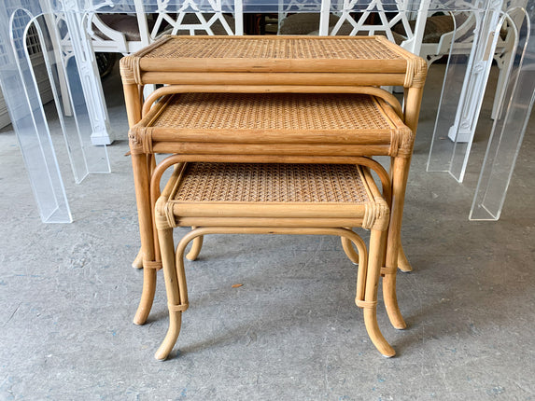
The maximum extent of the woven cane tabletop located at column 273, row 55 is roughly 53.0 cm.
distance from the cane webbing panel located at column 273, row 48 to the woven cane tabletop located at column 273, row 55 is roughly 7.4 cm
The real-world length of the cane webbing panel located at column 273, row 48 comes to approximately 47.9 cm.
